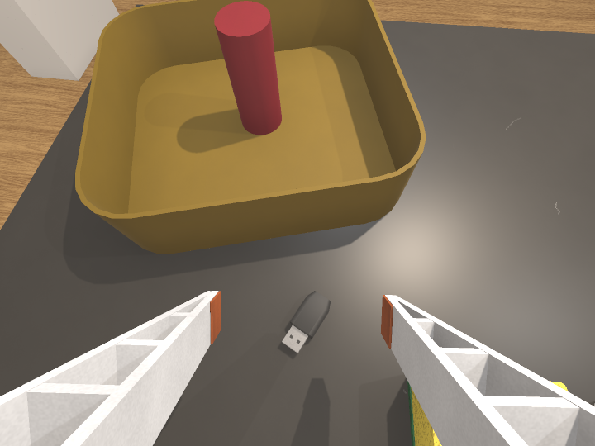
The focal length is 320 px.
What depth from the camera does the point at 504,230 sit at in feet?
0.755

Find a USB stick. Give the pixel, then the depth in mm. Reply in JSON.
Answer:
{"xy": [307, 320], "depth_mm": 199}

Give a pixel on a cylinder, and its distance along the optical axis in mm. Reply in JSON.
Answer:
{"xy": [250, 64], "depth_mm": 209}

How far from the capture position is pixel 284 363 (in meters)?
0.198

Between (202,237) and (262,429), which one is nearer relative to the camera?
(262,429)

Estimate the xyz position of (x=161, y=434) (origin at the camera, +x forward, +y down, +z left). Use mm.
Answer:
(185, 122, 79)

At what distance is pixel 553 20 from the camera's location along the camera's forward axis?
5.554 feet

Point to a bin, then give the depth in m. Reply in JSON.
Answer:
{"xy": [204, 147], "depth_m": 0.269}

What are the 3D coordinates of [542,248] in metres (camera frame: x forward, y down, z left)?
(0.223, 0.018, -0.172)

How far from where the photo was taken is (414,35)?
32.2 cm

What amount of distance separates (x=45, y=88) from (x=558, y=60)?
2087 mm

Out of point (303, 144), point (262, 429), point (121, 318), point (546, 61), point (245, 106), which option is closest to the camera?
point (262, 429)

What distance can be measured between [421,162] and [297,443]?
0.704 ft

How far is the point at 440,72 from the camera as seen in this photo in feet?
0.983

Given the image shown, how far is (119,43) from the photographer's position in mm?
266

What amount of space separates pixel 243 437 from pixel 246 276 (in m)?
0.095

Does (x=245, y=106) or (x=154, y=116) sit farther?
(x=154, y=116)

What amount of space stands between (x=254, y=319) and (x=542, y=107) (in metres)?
0.298

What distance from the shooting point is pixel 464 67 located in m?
0.301

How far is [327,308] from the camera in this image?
20.2cm
